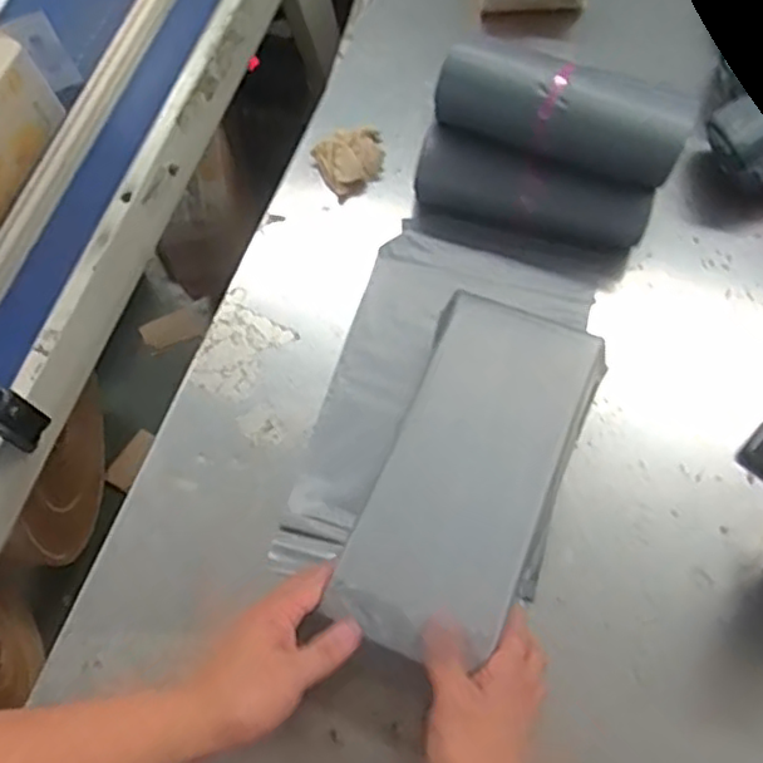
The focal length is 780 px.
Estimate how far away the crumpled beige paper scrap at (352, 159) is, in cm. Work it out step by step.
Endpoints: (322, 177), (382, 141)
Physical span ≈ 7.8 cm
Span in pixels = sqrt((382 - 322)^2 + (177 - 141)^2) = 70 px
Distance from the camera = focal length * physical span / span in pixels = 780 * 7.8 / 70 = 86.9 cm
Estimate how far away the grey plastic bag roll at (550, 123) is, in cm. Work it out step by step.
Endpoints: (440, 68), (685, 145)
Physical span ≈ 24.3 cm
Span in pixels = sqrt((685 - 440)^2 + (145 - 68)^2) = 257 px
Distance from the camera = focal length * physical span / span in pixels = 780 * 24.3 / 257 = 73.8 cm
